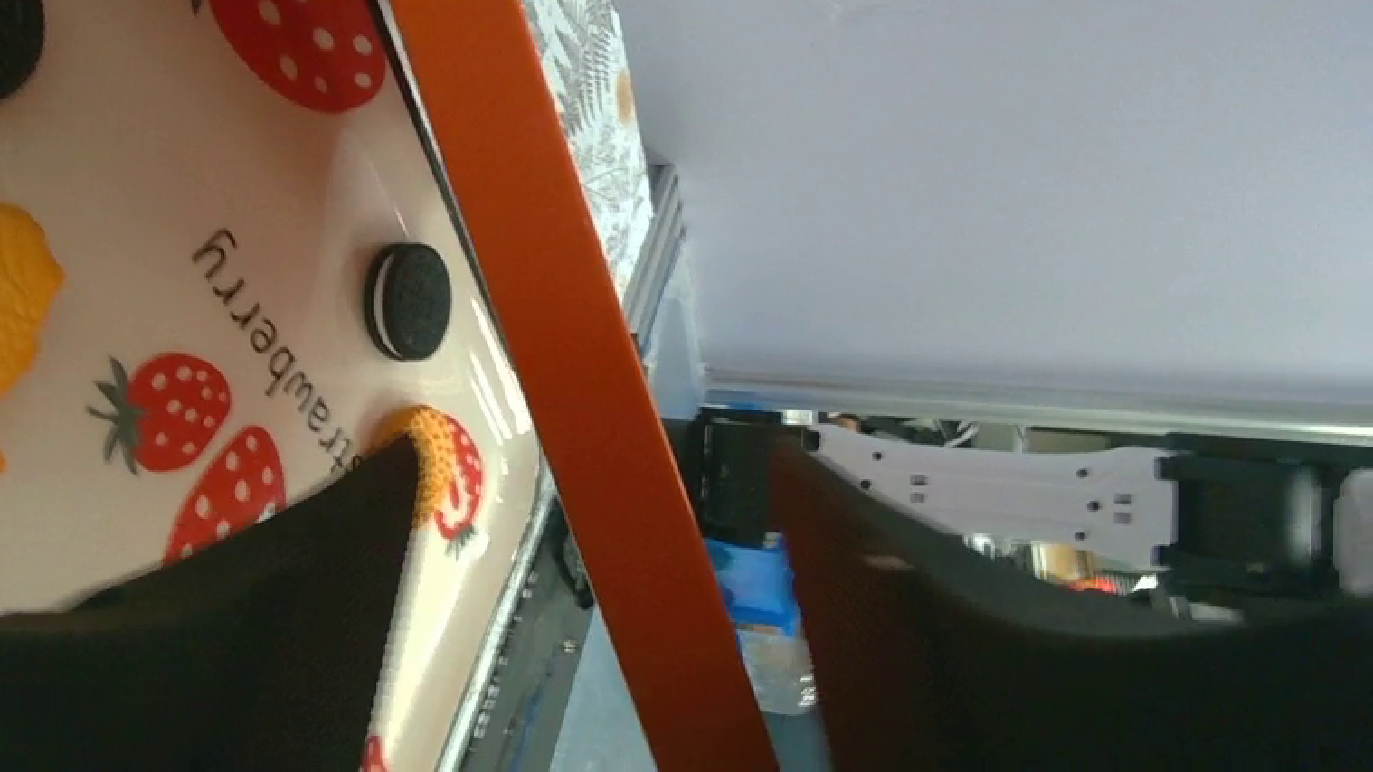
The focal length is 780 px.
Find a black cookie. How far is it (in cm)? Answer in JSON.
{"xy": [406, 279], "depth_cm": 30.1}
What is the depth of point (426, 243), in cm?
32.6
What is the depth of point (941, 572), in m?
0.08
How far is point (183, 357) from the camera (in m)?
0.21
